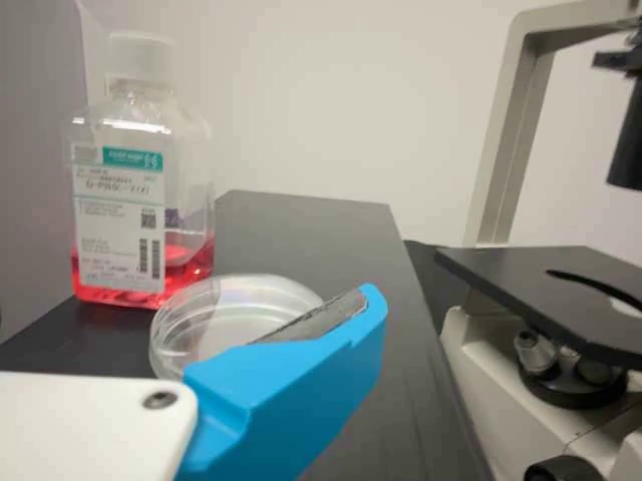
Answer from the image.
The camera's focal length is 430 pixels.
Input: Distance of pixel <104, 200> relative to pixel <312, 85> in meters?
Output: From pixel <312, 85> to pixel <104, 200> it is 0.849 m.
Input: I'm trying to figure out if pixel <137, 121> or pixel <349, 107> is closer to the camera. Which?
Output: Looking at pixel <137, 121> and pixel <349, 107>, the camera sits closer to pixel <137, 121>.
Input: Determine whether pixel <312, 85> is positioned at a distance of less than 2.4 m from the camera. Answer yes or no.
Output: yes
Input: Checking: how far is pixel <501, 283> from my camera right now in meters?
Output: The z-distance from the camera to pixel <501, 283> is 0.324 m.
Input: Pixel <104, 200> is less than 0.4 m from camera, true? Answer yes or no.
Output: yes
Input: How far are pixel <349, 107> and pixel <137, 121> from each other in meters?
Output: From pixel <349, 107> to pixel <137, 121> it is 0.841 m.
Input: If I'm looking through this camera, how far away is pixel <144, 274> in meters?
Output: Along the camera's viewing axis, pixel <144, 274> is 0.279 m out.
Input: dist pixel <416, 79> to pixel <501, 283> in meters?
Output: Pixel <416, 79> and pixel <501, 283> sit about 0.798 m from each other.
